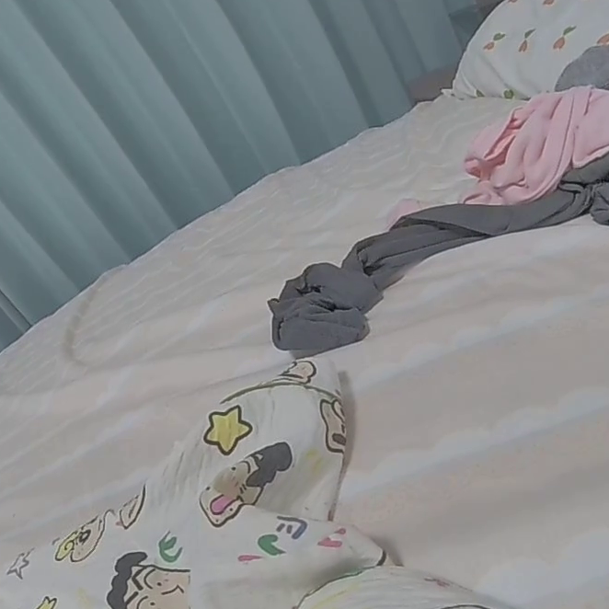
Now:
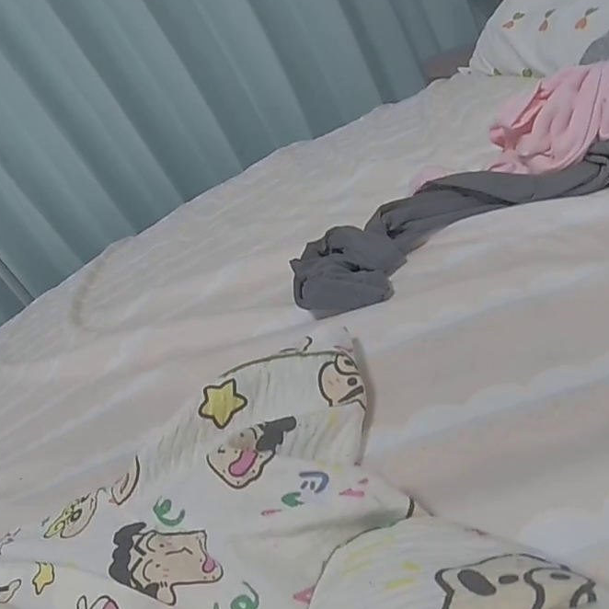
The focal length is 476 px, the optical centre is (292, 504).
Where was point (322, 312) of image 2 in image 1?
[300, 352]
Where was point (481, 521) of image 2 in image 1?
[442, 570]
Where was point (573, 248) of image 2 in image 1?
[545, 281]
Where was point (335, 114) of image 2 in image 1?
[322, 138]
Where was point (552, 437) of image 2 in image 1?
[514, 482]
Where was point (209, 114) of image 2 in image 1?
[199, 141]
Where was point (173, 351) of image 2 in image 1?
[159, 389]
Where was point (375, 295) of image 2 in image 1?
[351, 335]
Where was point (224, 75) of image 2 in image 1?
[212, 102]
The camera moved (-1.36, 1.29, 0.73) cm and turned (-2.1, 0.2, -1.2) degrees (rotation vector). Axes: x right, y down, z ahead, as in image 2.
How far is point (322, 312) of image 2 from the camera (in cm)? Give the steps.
Same point in image 1: (300, 352)
Lens distortion: too large to triangulate
Estimated depth ≈ 30.4 cm
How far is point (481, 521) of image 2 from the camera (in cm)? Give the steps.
Same point in image 1: (442, 570)
Lens distortion: too large to triangulate
Estimated depth ≈ 16.2 cm
